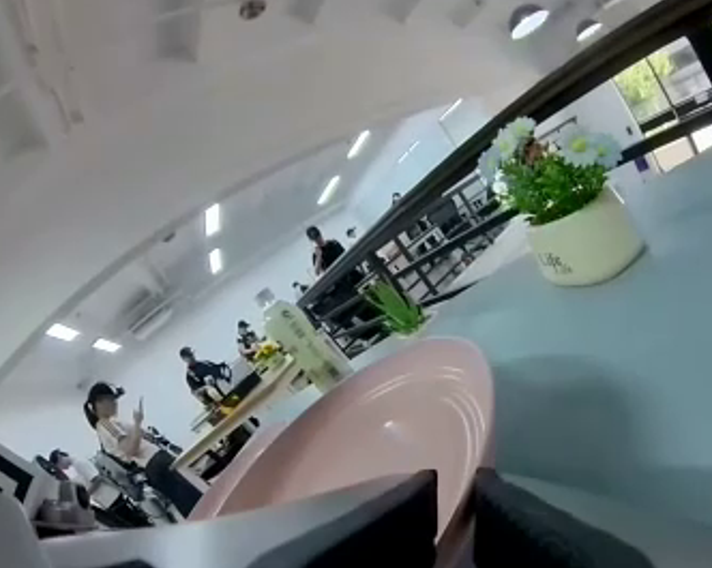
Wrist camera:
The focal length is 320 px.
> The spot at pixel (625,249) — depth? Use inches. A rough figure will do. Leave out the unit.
10
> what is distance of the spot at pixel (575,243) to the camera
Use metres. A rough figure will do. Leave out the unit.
0.27
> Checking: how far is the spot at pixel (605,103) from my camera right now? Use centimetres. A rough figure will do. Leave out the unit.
458
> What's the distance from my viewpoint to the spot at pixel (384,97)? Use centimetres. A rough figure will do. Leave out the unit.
371
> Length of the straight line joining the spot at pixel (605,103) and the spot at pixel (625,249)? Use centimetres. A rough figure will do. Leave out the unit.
704
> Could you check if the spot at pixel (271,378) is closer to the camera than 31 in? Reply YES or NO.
NO
